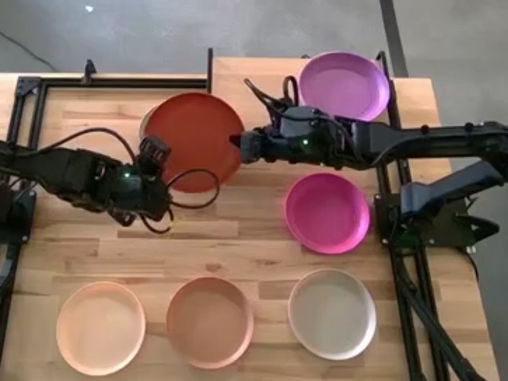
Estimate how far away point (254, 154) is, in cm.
76.0
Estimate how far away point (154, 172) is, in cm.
81.7
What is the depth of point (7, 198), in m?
0.922
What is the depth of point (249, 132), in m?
0.755
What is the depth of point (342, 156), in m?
0.710
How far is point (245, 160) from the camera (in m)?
0.762
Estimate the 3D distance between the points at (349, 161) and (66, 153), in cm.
44.1
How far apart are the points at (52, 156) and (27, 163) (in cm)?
3.7
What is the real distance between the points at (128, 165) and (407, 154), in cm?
46.7
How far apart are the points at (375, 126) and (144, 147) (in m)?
0.386
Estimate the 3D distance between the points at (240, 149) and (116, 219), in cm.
26.8
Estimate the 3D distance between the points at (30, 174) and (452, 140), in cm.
63.5
